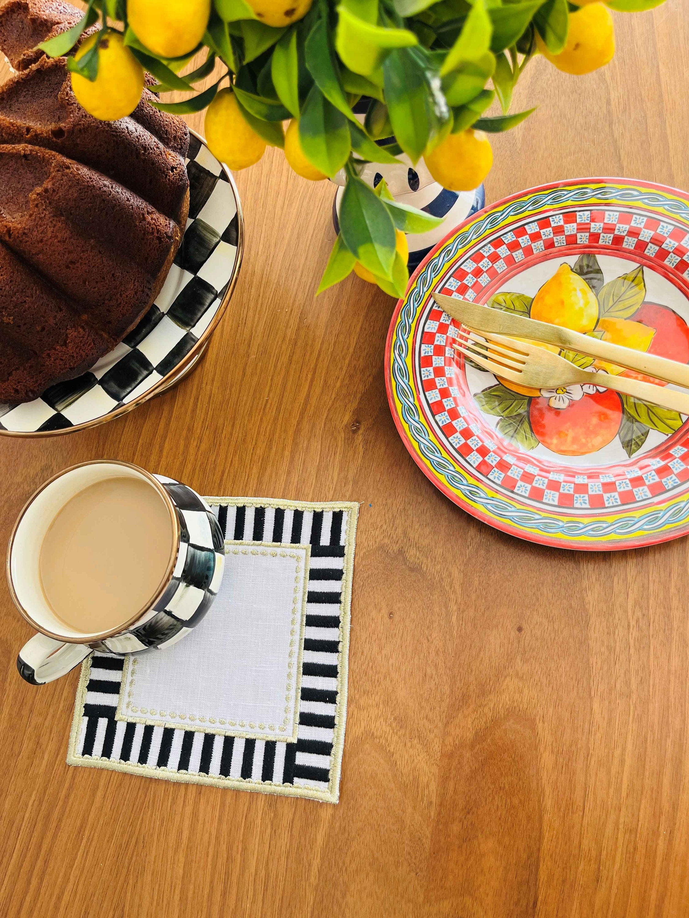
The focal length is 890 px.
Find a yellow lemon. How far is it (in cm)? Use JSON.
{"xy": [109, 79], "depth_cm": 36.9}
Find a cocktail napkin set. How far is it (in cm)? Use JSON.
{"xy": [241, 666], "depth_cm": 53.0}
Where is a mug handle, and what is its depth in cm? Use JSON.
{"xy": [49, 659], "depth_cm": 48.3}
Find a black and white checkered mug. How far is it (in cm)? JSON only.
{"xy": [143, 625], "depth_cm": 48.2}
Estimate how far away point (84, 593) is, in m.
0.515
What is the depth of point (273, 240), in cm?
59.1
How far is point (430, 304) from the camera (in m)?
0.525
